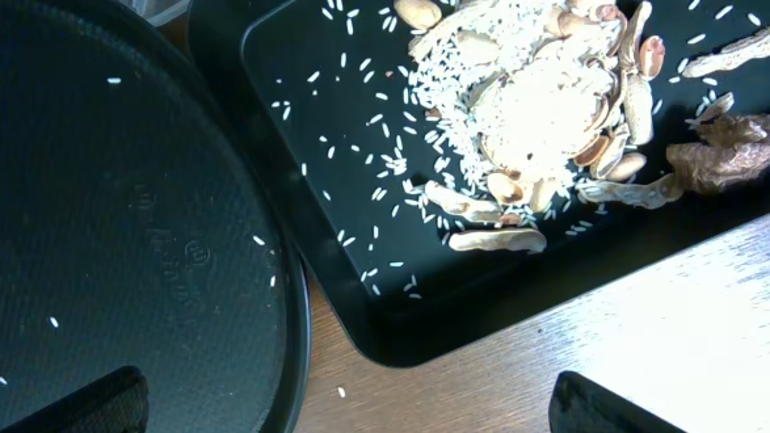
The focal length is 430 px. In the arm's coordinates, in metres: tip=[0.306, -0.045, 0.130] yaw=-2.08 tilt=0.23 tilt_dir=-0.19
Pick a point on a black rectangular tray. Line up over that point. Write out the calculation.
Black rectangular tray: pixel (486, 289)
Where the gripper would land: (366, 249)
Error right in the image: about 0.063 m
Error up in the image: about -0.019 m
Image right, in the arm's axes = (cos(yaw), sin(yaw)) = (cos(-2.08), sin(-2.08)) = (-0.487, -0.873)
Image up, in the arm's axes = (-sin(yaw), cos(yaw)) = (0.873, -0.487)
Move = error right * image right + error up * image up = 0.063 * (-0.487, -0.873) + (-0.019) * (0.873, -0.487) = (-0.047, -0.046) m
New position = tip + move = (0.306, -0.045) + (-0.047, -0.046) = (0.259, -0.091) m
Length of the move = sqrt((-0.047)^2 + (-0.046)^2) = 0.066 m
Lined up already (within 0.02 m)? 0.066 >= 0.02, so no
